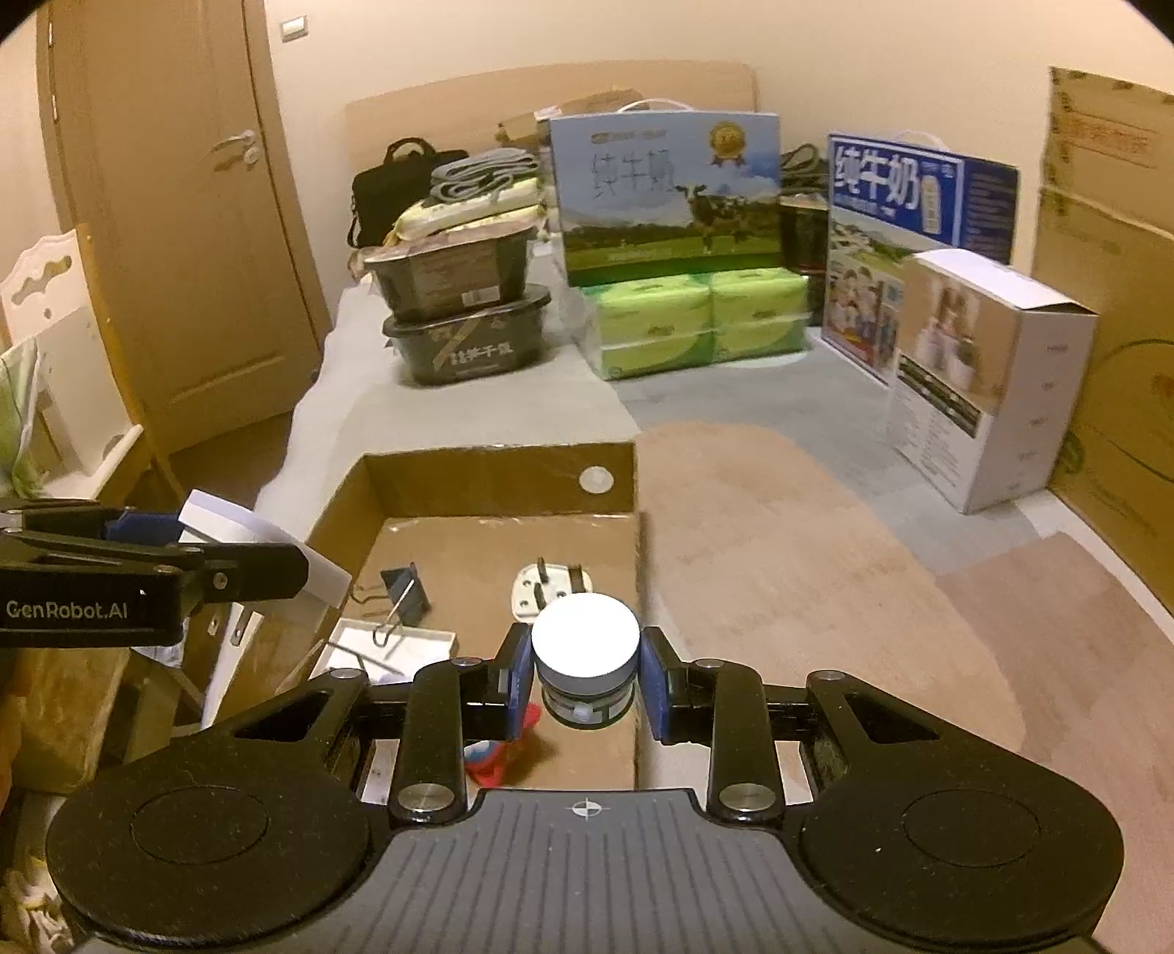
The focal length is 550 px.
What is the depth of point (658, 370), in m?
0.601
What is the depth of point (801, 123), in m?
1.309
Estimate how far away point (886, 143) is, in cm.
40.8
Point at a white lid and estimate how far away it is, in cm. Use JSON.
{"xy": [585, 634], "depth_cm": 13.3}
